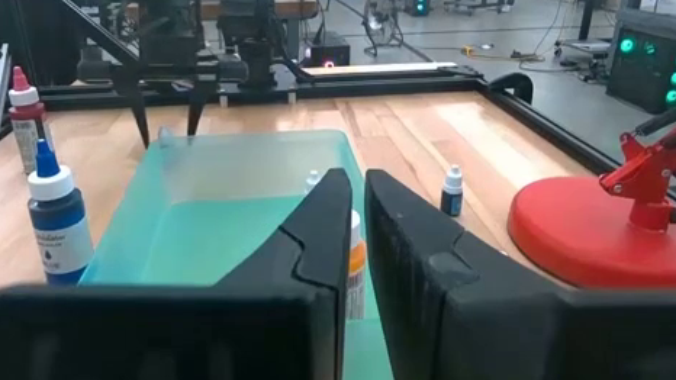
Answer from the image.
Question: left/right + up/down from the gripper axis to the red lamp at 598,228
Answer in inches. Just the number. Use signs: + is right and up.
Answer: +8.6, -6.0

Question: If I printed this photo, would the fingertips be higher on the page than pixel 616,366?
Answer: yes

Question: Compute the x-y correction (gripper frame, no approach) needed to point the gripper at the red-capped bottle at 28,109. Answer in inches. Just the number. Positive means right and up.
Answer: -9.3, -2.5

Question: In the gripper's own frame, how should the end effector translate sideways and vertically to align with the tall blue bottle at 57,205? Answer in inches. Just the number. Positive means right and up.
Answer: -6.4, -3.4

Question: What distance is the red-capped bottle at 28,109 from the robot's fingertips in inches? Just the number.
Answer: 13.9

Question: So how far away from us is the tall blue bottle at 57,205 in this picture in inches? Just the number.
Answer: 11.0

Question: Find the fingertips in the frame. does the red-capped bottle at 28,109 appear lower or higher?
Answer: higher

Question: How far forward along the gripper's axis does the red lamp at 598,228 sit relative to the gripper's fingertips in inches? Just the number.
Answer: 8.9

